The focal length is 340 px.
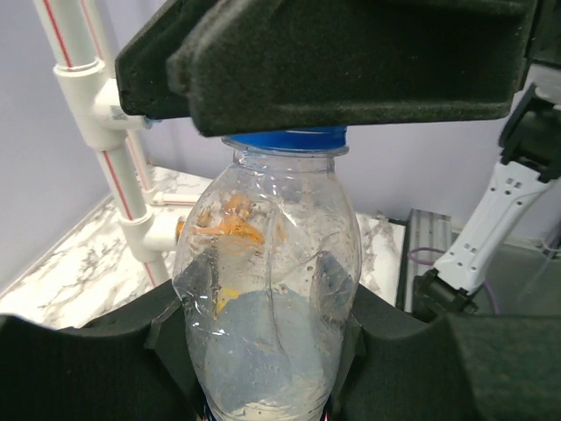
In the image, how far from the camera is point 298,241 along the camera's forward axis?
0.080m

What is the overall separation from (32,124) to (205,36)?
77.8cm

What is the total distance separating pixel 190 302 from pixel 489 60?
0.091 metres

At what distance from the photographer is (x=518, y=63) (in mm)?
80

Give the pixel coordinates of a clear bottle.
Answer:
(267,289)

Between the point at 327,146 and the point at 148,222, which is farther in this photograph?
the point at 148,222

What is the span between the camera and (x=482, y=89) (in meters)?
0.079

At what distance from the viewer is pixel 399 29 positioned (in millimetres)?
64

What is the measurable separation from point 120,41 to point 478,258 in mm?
854

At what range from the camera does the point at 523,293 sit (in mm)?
676

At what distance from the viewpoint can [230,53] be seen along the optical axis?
0.048 m

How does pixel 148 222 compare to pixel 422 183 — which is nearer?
pixel 148 222

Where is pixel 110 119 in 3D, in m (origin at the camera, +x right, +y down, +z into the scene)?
(-0.130, -0.072, 0.257)

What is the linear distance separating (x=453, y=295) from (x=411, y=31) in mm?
516

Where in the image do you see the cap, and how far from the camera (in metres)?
(284, 141), 0.075 metres

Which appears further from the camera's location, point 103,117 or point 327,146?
point 103,117

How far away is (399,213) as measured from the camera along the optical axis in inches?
34.04

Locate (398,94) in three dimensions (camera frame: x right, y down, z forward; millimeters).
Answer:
(24, -25, 71)

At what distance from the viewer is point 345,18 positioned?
5.8 cm
